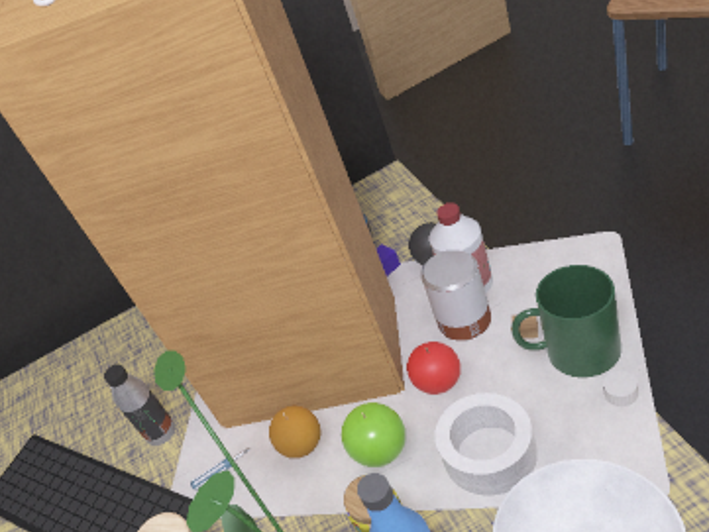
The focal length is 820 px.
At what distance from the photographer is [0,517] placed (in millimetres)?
1141

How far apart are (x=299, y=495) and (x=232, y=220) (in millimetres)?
380

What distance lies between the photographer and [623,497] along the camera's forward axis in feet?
2.943

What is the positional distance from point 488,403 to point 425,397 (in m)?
0.113

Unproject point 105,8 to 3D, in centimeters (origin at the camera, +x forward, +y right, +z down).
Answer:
(71.0, -22.0, -22.8)

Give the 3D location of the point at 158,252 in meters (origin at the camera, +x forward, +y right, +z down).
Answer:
(0.909, -0.222, -0.016)

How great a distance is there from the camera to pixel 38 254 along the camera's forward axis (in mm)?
1318

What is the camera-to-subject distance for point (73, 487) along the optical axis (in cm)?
112.6

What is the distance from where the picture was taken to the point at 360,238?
3.434ft

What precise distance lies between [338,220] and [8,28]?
39.4cm

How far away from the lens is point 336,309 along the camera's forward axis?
3.238ft

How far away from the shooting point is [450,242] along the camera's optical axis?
111.9 centimetres

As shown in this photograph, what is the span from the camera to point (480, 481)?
0.947 metres

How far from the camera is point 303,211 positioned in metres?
0.880

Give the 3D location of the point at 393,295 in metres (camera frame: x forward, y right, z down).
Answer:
(1.230, 0.058, 0.044)
